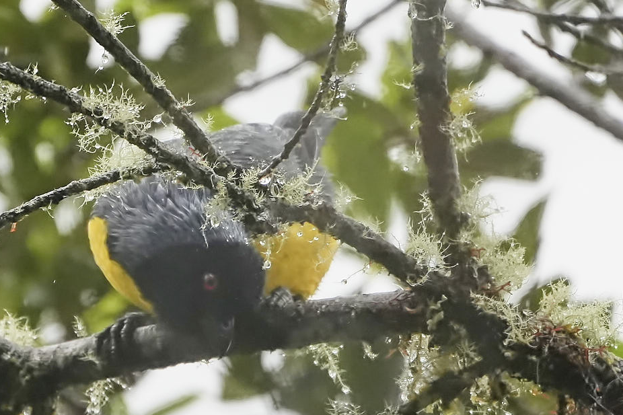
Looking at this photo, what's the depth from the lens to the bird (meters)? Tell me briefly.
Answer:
Maybe 0.337 meters.
